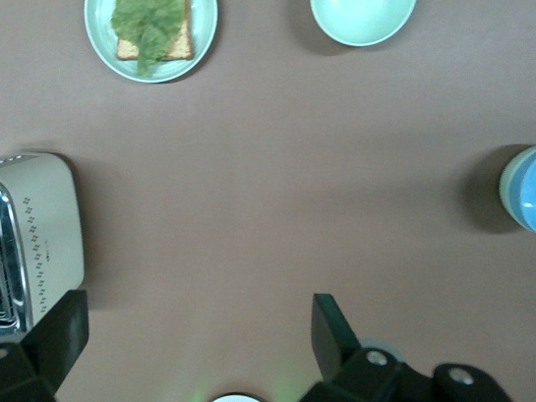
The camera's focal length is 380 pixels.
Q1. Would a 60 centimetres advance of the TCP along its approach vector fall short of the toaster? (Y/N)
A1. N

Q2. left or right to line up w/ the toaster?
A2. left

